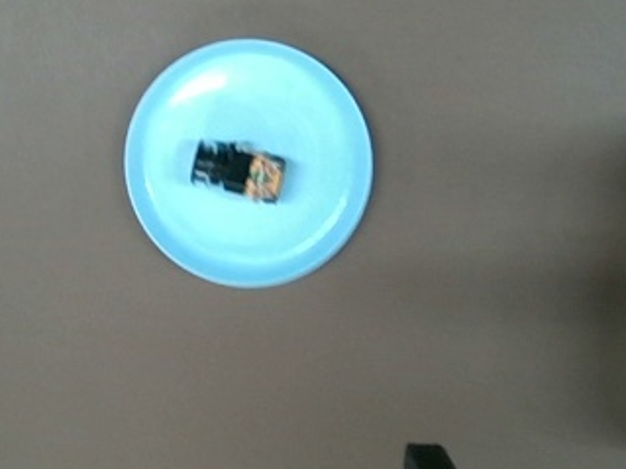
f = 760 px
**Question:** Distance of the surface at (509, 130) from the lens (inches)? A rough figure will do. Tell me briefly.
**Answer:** The surface at (509, 130) lies at roughly 23in from the camera.

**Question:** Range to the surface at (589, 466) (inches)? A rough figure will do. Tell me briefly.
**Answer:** From where the picture was taken, the surface at (589, 466) is about 25in away.

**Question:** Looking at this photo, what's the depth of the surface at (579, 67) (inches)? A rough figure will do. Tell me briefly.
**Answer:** Looking through the camera, the surface at (579, 67) is about 23in away.

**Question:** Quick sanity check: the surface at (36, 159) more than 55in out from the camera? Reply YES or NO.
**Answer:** NO

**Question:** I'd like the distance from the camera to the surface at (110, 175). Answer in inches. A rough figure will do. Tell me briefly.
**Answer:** From the lens, the surface at (110, 175) is about 23in away.

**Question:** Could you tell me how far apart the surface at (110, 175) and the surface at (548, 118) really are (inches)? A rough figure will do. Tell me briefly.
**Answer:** A straight line from the surface at (110, 175) to the surface at (548, 118) would be 13in long.

